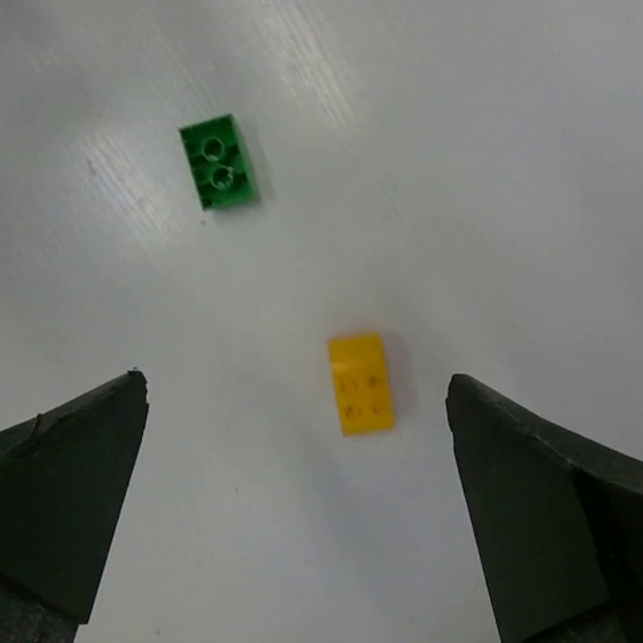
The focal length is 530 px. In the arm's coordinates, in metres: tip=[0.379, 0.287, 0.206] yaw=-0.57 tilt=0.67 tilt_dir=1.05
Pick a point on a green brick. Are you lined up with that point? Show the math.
Green brick: at (220, 165)
Spot straight below the gripper: (318, 286)
Error right in the image ≈ -0.056 m
Error up in the image ≈ 0.072 m
Image right, in the arm's axes = (cos(yaw), sin(yaw)) = (cos(-0.57), sin(-0.57)) = (0.842, -0.540)
Image up, in the arm's axes = (-sin(yaw), cos(yaw)) = (0.540, 0.842)
Move = error right × image right + error up × image up = -0.056 × (0.842, -0.540) + 0.072 × (0.540, 0.842) = (-0.008, 0.091) m
New position = tip + move = (0.379, 0.287) + (-0.008, 0.091) = (0.371, 0.378) m
Distance to move = √((-0.008)² + 0.091²) = 0.091 m
Lined up (within 0.02 m)? 0.091 ≥ 0.02, so no
